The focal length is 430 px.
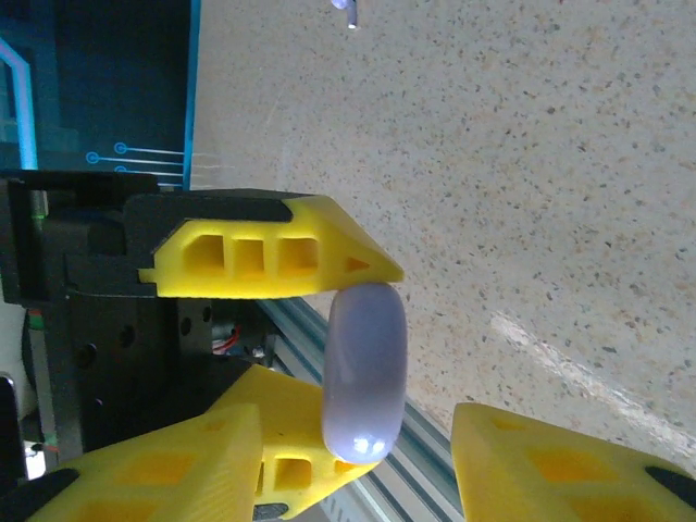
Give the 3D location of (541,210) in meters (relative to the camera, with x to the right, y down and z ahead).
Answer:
(0.092, -0.026, 0.203)

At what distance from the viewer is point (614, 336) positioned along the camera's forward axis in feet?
0.589

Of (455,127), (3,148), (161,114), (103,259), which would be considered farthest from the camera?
(161,114)

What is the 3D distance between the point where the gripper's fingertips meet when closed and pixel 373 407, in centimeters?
0.8

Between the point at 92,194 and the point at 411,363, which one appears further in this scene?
the point at 411,363

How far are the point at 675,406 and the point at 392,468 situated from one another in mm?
194

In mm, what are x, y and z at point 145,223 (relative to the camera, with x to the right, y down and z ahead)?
(-48, -10, 100)

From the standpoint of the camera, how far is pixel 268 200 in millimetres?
104

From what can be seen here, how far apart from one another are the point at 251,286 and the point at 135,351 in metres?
0.052

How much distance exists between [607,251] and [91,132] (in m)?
0.705

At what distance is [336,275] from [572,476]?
0.216ft

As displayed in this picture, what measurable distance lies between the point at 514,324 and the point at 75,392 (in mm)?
190

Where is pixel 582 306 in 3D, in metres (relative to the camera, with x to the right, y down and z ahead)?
(0.105, 0.018, 0.190)

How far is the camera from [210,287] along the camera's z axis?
106mm

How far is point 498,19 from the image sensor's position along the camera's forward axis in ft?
0.706

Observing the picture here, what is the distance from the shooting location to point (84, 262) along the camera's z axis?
0.333ft

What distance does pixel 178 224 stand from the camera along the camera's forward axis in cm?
10.2

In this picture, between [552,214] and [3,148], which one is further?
[3,148]

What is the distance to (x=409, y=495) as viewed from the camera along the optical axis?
0.958 ft

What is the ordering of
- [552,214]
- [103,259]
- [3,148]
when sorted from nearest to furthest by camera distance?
[103,259], [552,214], [3,148]

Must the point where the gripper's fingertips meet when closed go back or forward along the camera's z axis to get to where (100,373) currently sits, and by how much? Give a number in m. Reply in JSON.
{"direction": "forward", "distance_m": 0.024}

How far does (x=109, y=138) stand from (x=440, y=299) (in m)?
0.621

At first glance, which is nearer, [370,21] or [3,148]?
[370,21]

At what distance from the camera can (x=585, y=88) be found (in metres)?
0.183

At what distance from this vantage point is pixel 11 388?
116mm

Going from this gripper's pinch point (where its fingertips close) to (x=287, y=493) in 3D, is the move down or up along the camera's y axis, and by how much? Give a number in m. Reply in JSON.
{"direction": "down", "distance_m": 0.030}

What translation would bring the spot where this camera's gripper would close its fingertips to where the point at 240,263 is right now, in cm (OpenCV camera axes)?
(-2.9, -3.5, 1.4)
